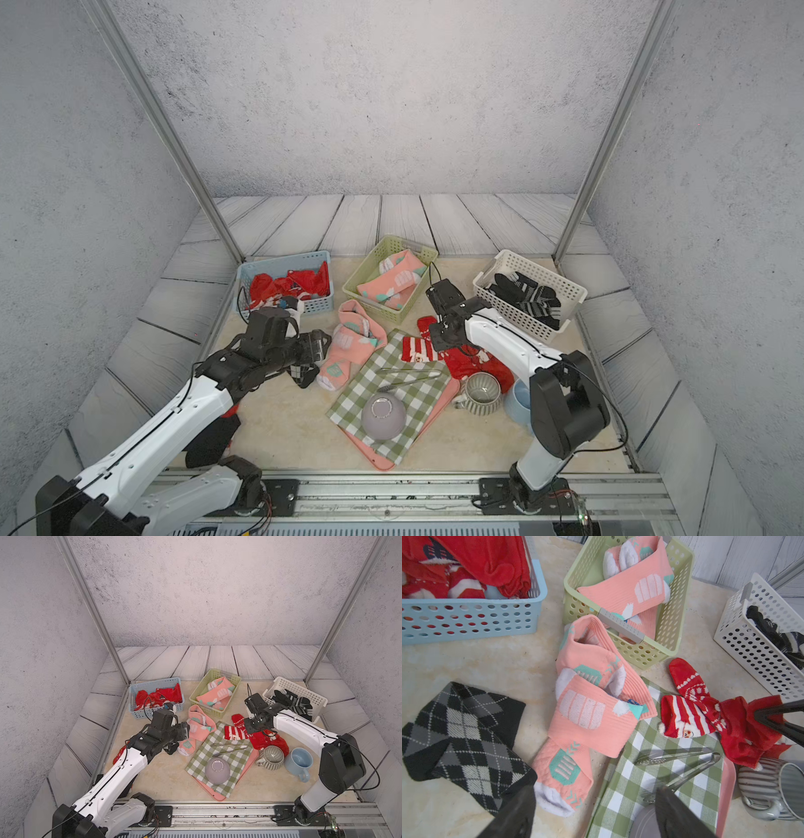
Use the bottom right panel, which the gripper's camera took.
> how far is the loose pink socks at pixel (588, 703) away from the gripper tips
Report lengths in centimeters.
13.6 cm.
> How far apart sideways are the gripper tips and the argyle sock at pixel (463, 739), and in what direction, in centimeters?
Left by 16.2 cm.
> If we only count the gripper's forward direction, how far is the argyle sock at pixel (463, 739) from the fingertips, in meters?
0.107 m.
